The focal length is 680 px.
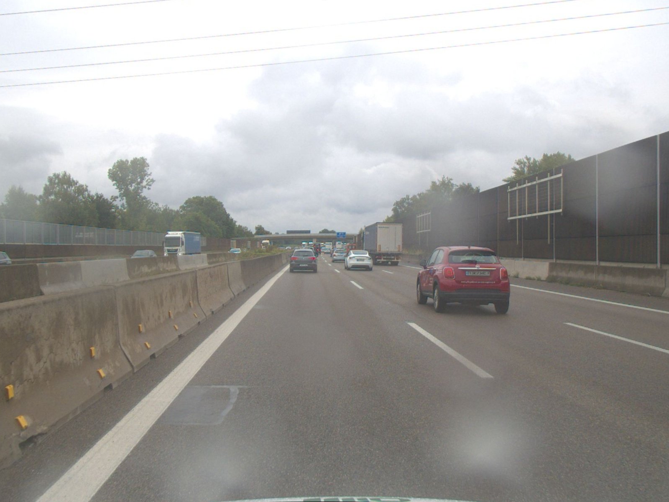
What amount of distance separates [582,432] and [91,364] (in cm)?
460

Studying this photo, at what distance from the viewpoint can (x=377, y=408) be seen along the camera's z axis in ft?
21.0

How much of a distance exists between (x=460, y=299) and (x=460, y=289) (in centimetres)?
21

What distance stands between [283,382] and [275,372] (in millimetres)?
655

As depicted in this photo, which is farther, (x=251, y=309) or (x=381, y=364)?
(x=251, y=309)

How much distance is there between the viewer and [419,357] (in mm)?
9399

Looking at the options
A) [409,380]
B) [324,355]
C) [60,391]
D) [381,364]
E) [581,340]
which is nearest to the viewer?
[60,391]

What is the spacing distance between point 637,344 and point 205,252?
4396 cm

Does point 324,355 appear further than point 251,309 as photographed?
No

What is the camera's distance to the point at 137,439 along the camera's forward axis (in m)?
5.30

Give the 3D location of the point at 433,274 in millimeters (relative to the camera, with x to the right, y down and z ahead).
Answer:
(2511, 564, 17213)

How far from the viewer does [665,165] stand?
92.6ft

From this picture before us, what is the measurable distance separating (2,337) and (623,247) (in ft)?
103

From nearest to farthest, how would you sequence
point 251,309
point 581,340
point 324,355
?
point 324,355 → point 581,340 → point 251,309

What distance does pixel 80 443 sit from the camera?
5.04 metres

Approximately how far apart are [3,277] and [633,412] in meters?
15.7

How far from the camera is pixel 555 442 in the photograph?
17.8 feet

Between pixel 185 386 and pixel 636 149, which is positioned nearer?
pixel 185 386

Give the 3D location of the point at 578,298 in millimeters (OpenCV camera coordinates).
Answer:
(7811, 1441, 21826)

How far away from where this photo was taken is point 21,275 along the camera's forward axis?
1846 cm

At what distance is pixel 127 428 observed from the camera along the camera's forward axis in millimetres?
5553

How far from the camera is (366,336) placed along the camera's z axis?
453 inches

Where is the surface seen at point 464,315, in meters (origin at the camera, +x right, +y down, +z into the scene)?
(2.92, 1.38, 15.29)
